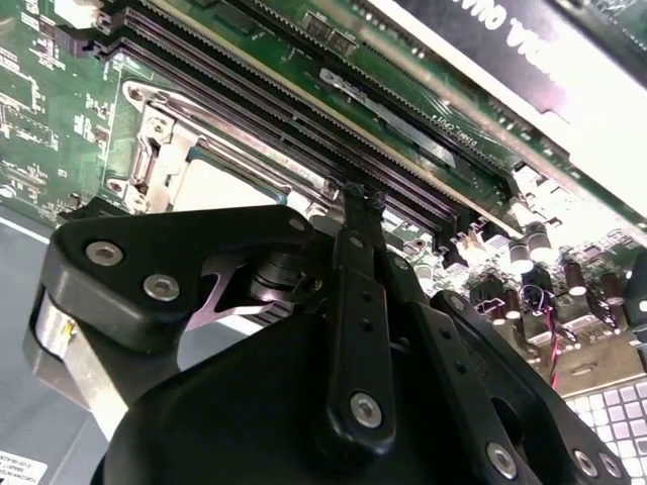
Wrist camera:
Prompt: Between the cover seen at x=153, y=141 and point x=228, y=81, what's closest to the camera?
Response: Looks like point x=228, y=81.

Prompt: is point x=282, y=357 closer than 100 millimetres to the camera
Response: Yes

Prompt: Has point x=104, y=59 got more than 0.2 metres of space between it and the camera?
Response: No

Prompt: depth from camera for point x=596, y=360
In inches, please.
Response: Estimated at 7 inches.

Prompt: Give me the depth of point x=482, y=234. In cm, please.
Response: Roughly 14 centimetres from the viewpoint.

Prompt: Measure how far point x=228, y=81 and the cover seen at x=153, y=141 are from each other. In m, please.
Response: It comes to 0.05 metres.

